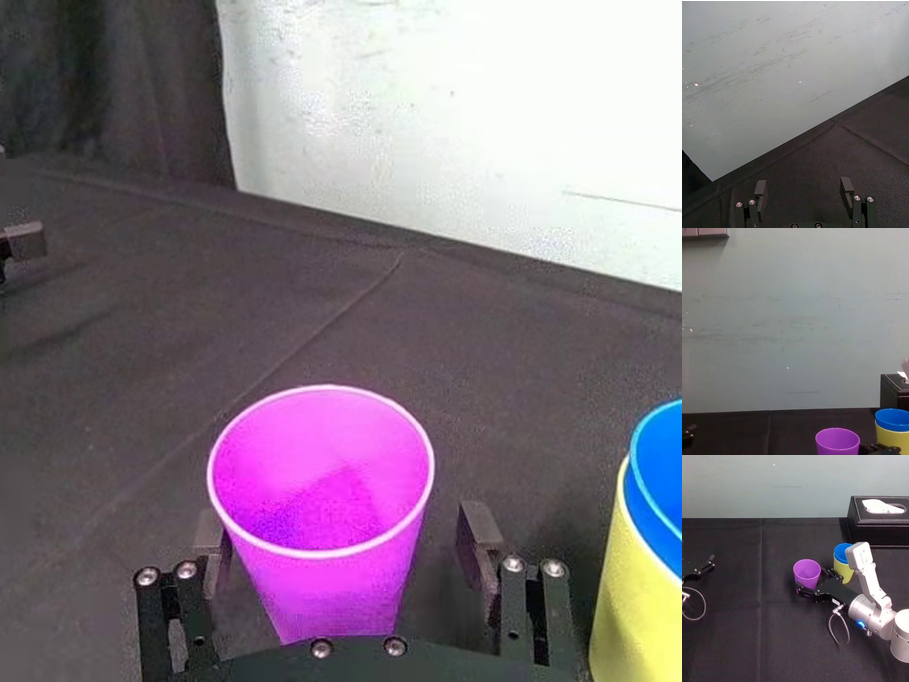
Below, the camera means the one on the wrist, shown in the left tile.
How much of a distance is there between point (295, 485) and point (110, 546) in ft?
0.31

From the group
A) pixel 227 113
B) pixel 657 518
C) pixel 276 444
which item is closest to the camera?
pixel 657 518

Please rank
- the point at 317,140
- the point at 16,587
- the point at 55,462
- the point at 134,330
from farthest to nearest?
the point at 317,140
the point at 134,330
the point at 55,462
the point at 16,587

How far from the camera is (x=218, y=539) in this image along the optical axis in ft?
0.52

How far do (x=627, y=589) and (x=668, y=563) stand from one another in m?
0.02

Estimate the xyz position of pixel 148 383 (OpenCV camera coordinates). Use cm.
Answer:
(-11.2, 2.5, 31.8)

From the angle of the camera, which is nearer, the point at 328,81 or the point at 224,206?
the point at 224,206

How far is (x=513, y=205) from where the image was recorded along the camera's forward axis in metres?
0.69

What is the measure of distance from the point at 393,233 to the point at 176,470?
0.28m

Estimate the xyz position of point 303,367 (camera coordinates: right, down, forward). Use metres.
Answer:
(-0.022, 0.015, 0.325)

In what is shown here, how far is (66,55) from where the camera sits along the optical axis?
27.34 inches

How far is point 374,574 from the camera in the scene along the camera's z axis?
0.14 meters

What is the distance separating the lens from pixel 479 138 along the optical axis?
0.67m

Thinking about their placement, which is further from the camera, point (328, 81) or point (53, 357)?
point (328, 81)

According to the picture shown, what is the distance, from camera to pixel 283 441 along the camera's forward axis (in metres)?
0.19

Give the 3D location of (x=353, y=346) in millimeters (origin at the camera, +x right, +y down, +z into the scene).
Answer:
(7, 3, 341)

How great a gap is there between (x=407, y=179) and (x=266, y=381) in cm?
51.8

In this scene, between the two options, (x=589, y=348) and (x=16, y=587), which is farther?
(x=589, y=348)

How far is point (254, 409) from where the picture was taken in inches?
6.90

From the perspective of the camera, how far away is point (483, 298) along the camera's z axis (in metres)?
0.38

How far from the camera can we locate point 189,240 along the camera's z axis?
1.556 ft

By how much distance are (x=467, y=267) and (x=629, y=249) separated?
0.32 metres

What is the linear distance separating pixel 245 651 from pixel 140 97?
0.78 m
